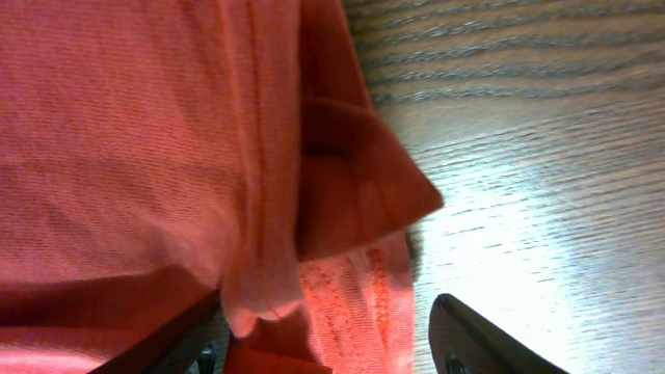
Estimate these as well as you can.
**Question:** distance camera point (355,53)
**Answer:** 3.0 inches

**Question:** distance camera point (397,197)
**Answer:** 3.3 inches

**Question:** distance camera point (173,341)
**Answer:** 2.5 inches

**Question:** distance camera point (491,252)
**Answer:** 4.0 inches

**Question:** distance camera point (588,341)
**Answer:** 4.6 inches

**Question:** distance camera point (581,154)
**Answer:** 3.5 inches

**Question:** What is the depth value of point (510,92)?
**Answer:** 3.3 inches

